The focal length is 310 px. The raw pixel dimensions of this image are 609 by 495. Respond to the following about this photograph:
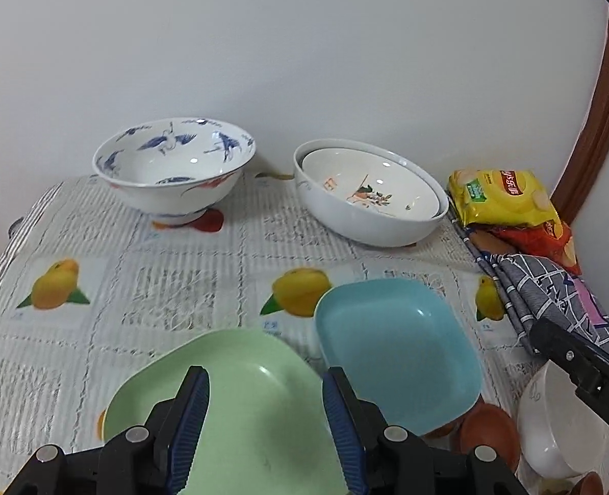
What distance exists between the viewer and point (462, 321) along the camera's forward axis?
1.012 feet

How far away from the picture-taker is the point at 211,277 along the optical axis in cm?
28.4

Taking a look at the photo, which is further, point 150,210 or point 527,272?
point 527,272

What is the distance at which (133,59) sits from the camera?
12.18 inches

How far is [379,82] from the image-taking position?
15.50 inches

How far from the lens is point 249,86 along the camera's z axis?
0.37 metres

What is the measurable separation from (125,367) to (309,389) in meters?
0.14

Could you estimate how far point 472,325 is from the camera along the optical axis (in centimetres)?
30.6

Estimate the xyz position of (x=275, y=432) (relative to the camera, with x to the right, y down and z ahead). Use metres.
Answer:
(-0.016, 0.120, 0.178)

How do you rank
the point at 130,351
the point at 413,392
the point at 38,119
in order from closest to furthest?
the point at 130,351, the point at 413,392, the point at 38,119

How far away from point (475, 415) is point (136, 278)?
32.3 centimetres

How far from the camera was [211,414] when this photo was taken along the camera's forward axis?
180 mm

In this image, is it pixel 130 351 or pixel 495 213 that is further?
pixel 495 213

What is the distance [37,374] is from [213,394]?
0.15 meters

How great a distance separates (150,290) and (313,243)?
0.18 metres

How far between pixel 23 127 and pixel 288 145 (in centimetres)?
41.5

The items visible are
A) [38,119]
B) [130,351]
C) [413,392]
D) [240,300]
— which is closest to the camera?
[130,351]

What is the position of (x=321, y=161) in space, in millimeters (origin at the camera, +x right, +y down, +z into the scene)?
(25, -117, 413)

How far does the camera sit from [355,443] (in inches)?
2.81

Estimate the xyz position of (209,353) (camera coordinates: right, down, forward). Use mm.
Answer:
(-65, 72, 200)

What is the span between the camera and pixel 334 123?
16.84 inches

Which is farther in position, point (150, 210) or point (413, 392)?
point (150, 210)

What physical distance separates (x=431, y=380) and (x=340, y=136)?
34.6 centimetres
